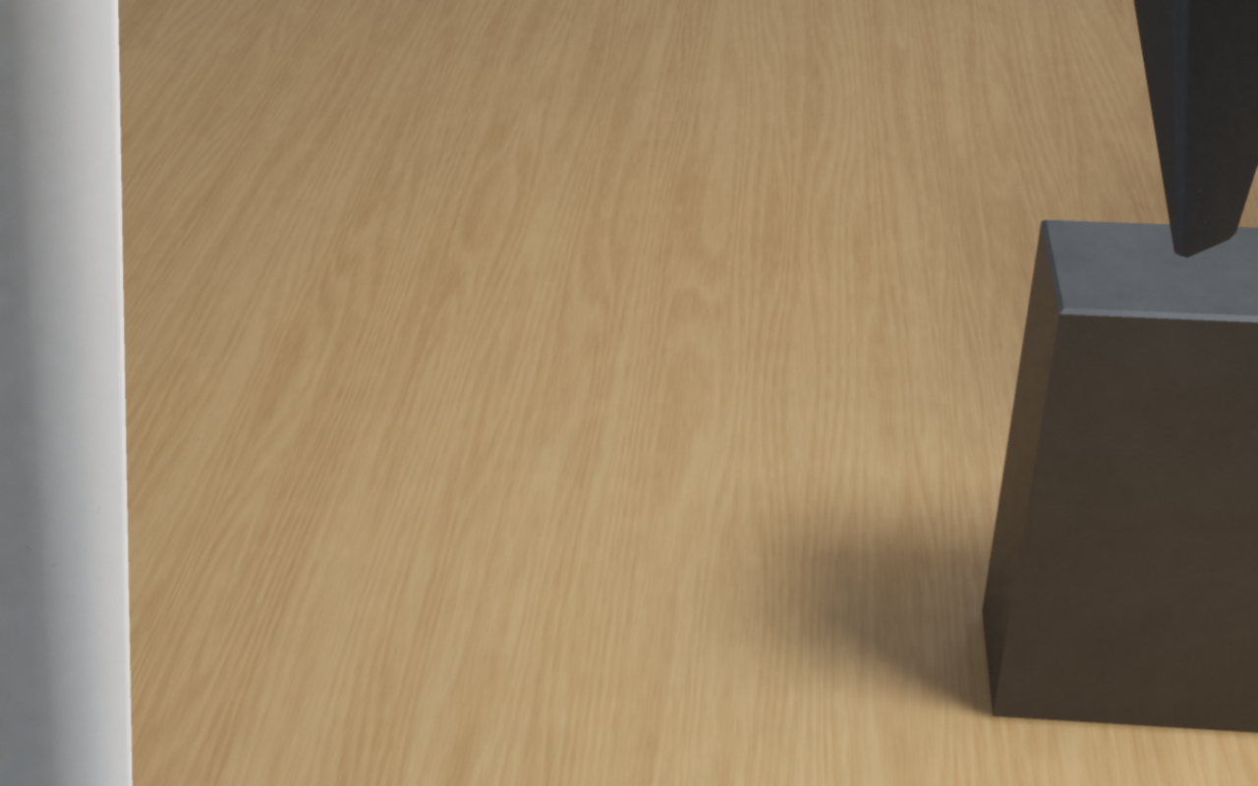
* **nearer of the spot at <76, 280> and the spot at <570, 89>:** spot at <76, 280>
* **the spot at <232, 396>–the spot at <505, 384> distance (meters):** 0.37
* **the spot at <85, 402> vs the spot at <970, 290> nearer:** spot at <85, 402>
